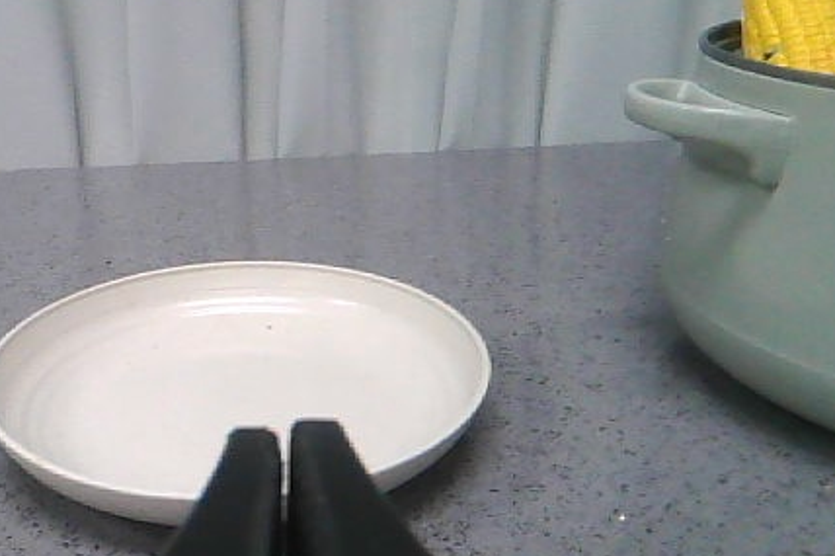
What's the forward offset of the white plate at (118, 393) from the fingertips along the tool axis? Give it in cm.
25.0 centimetres
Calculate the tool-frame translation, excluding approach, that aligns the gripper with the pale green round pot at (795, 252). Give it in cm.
18.2 centimetres to the right and 5.4 centimetres down
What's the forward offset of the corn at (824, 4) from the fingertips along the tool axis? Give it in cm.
29.0 centimetres
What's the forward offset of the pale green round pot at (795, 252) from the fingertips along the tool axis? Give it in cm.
21.0 centimetres
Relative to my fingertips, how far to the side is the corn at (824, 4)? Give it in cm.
22.0 centimetres to the right
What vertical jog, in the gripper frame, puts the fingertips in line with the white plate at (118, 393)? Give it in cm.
13.1 centimetres down
